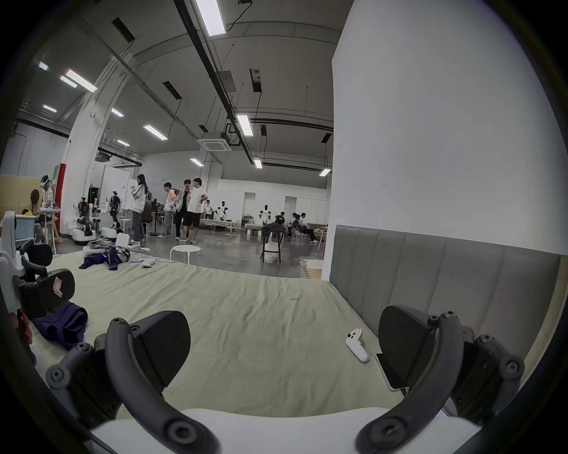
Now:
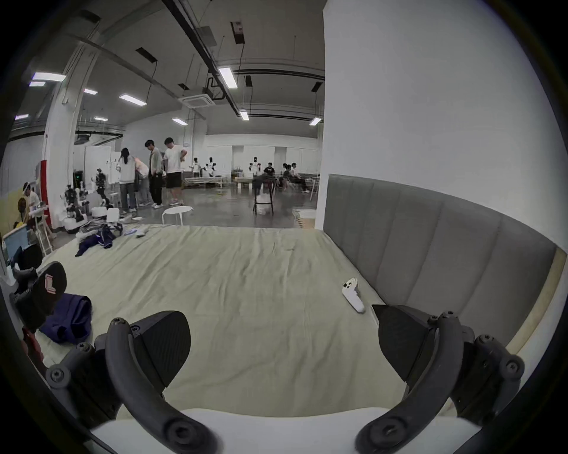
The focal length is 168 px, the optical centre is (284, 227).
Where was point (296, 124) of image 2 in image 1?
[306, 175]
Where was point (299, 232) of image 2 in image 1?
[305, 282]
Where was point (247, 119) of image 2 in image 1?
[260, 167]
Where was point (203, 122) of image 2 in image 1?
[218, 166]
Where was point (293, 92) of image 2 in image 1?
[305, 143]
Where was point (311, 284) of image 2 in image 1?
[314, 334]
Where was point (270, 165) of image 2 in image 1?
[281, 214]
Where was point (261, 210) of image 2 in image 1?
[268, 258]
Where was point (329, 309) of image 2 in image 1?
[331, 359]
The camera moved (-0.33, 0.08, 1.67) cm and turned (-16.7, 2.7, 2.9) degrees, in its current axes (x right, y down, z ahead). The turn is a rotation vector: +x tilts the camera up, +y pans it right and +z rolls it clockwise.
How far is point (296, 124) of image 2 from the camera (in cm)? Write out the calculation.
Same point in image 1: (306, 175)
Lens distortion: too large to triangulate
Depth ≈ 665.2 cm
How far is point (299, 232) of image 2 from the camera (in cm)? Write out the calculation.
Same point in image 1: (305, 282)
Lens distortion: small
Corrected for the turn = (305, 282) rotated by (16.7, -2.7, -2.9) degrees = (298, 230)
Disparity in y = 230 - 232 = -2 px, too small to triangulate
Depth ≈ 105.3 cm
